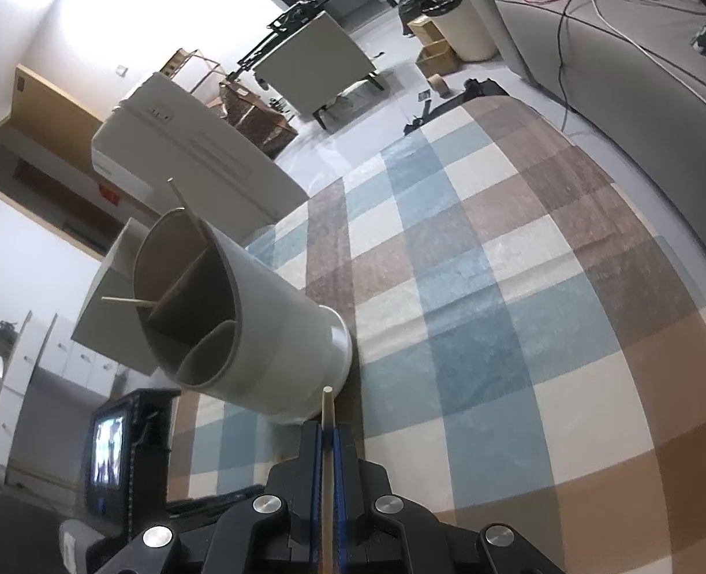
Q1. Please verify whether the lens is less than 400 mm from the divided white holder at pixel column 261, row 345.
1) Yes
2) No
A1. 1

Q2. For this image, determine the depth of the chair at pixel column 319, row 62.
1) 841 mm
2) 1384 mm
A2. 2

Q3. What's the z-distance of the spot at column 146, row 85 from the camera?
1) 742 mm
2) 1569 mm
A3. 1

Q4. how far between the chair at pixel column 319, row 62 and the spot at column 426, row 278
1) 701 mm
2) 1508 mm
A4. 2

